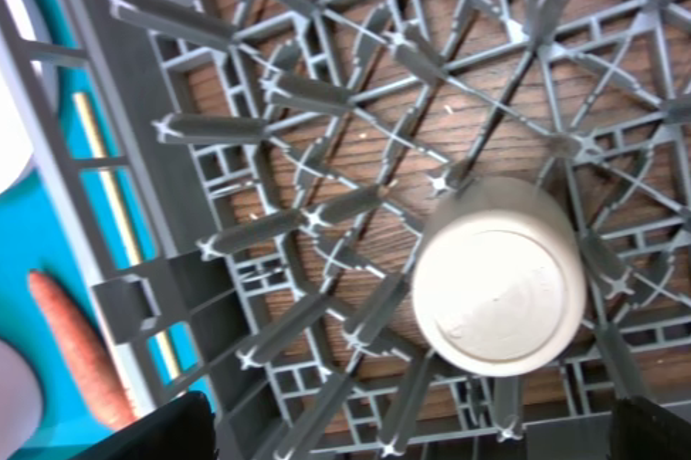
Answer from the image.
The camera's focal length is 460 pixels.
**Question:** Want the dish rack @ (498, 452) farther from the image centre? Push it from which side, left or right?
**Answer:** left

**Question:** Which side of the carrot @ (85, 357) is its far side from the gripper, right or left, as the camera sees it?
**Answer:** left

